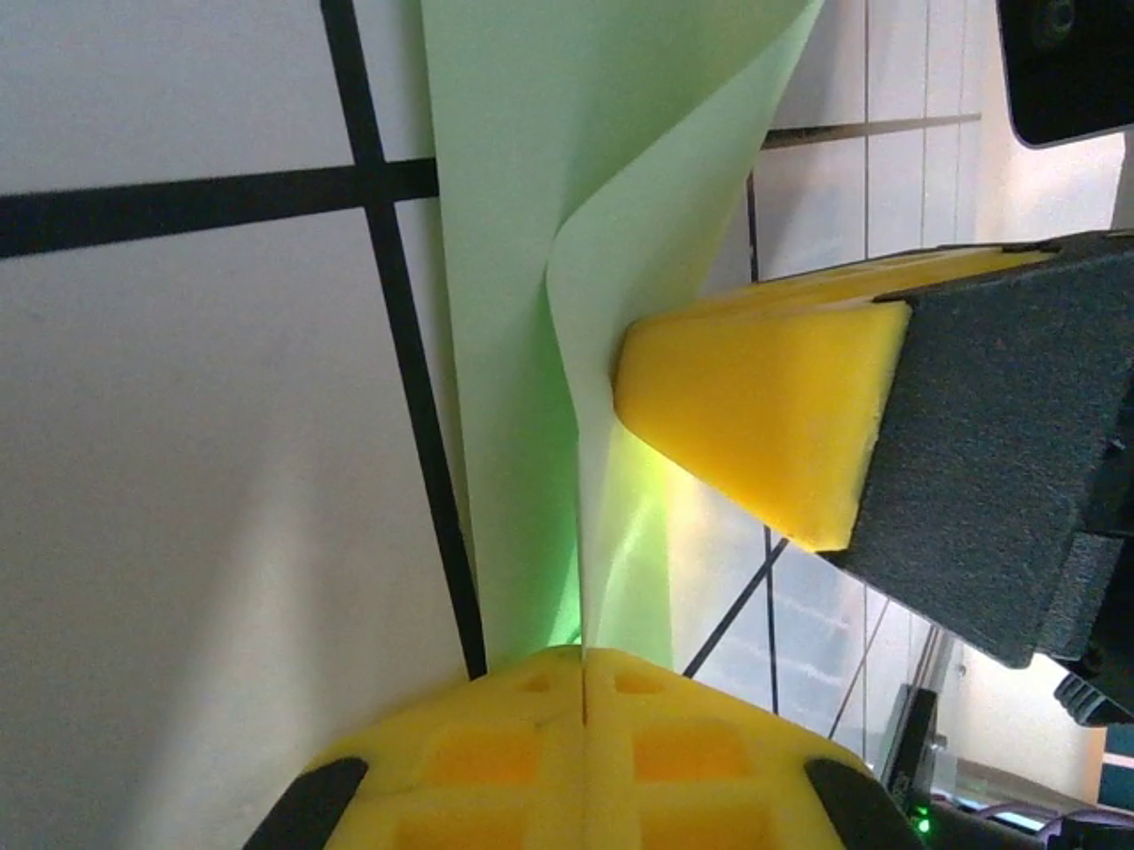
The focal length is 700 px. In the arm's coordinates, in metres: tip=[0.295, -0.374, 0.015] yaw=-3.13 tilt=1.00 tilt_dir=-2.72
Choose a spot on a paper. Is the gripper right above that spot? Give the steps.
Paper: pixel (599, 128)
Going straight down, the gripper lands at: (525, 668)
Gap right in the picture ≈ 0.014 m
Gap up in the picture ≈ 0.075 m
Picture right, in the arm's axes = (cos(yaw), sin(yaw)) = (cos(-3.13), sin(-3.13)) = (-1.000, -0.012)
Picture up, in the arm's axes = (-sin(yaw), cos(yaw)) = (0.012, -1.000)
Move = gap right × picture right + gap up × picture up = 0.014 × (-1.000, -0.012) + 0.075 × (0.012, -1.000) = (-0.013, -0.075) m
Target = tip + move = (0.295, -0.374) + (-0.013, -0.075) = (0.282, -0.449) m
Distance to move = √((-0.013)² + (-0.075)²) = 0.076 m
Lined up (within 0.02 m)? 0.076 ≥ 0.02, so no
